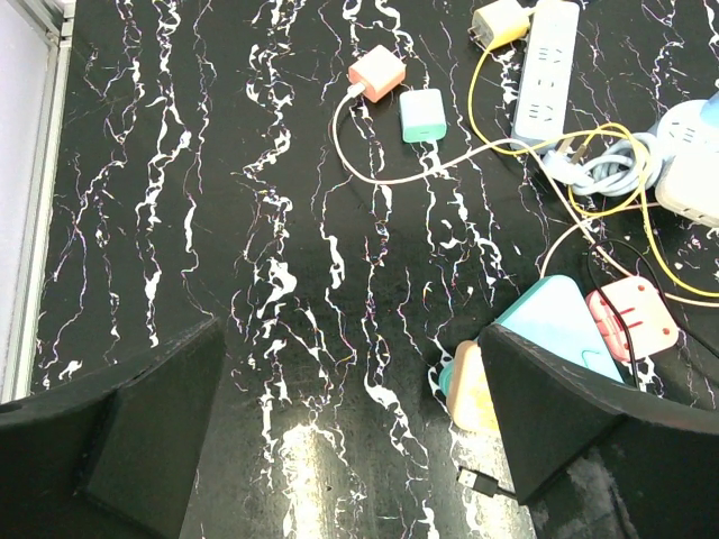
Input: so is the plug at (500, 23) within 74 centimetres of the fingertips in a straight line or what? Write 1 for yes and 0 for no.
Output: 1
Input: Robot gripper question: is the white power strip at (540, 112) within 64 centimetres of the fingertips in a straight line? Write 1 for yes and 0 for no.
Output: 1
